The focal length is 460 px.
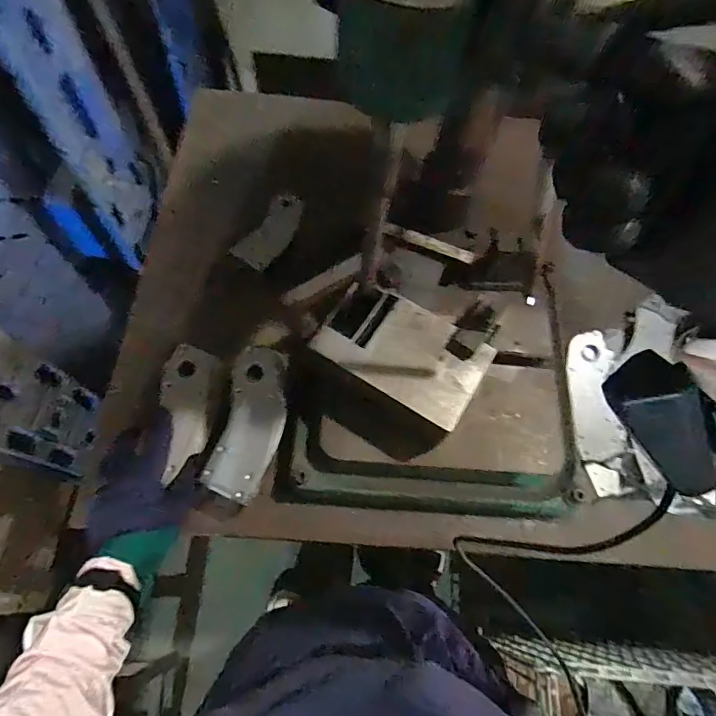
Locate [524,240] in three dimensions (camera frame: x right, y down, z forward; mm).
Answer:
(224, -157, 622)

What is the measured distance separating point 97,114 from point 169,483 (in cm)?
62.4

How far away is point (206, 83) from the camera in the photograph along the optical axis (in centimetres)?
112.6

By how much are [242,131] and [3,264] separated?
0.45 metres

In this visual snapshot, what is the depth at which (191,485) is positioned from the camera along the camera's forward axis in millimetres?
535

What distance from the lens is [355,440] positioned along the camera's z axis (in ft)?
1.83

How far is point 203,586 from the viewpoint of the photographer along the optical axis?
3.819ft

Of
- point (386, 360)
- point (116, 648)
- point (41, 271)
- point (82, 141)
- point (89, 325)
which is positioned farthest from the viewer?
point (89, 325)

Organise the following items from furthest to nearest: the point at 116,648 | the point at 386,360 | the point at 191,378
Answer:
the point at 191,378
the point at 386,360
the point at 116,648

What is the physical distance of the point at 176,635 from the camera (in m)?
1.14

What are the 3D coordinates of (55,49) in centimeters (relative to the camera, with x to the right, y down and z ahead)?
(-41.6, -42.4, 63.8)

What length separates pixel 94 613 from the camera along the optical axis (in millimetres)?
397

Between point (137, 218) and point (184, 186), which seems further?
point (137, 218)

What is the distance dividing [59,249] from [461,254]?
73.7 cm

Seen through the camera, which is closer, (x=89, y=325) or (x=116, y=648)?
(x=116, y=648)

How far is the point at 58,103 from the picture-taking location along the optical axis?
26.66 inches

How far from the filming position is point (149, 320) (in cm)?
71.5

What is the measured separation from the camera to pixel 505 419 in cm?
58.1

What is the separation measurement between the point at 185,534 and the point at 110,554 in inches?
31.64

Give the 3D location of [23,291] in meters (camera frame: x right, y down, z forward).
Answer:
(-0.583, -0.115, 0.808)

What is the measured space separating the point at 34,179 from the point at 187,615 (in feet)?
3.37

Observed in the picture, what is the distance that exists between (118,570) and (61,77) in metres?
0.67

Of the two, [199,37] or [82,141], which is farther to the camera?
[199,37]
